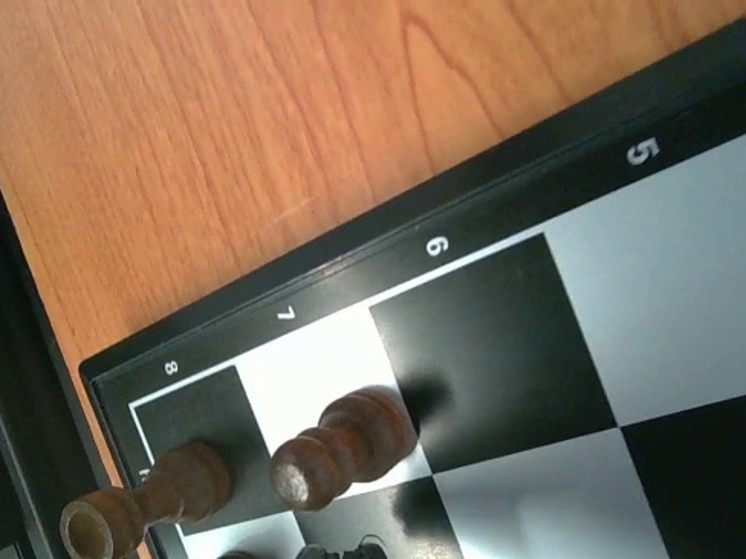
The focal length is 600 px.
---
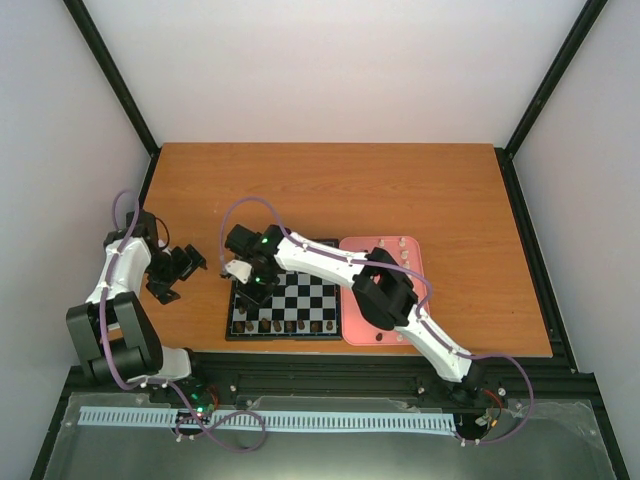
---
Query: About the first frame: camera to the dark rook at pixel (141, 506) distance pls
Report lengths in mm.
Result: 111
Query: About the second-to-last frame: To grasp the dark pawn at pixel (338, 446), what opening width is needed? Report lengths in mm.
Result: 14
